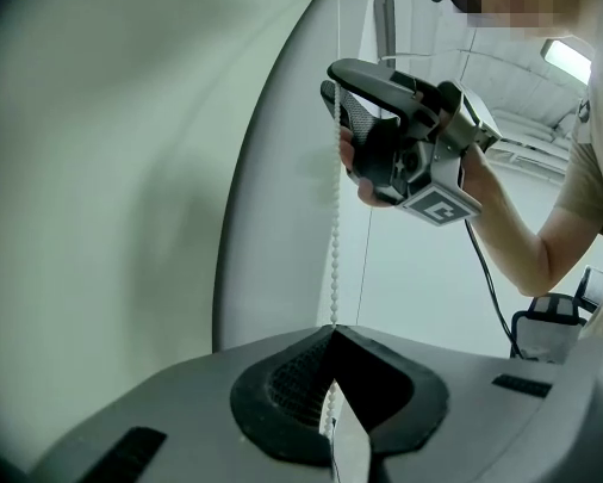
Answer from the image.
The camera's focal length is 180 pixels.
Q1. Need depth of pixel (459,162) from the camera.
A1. About 10.6 cm

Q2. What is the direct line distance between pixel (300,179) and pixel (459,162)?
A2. About 20.2 cm

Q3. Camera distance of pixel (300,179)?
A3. About 26.0 cm

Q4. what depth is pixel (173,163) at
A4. About 19.1 cm

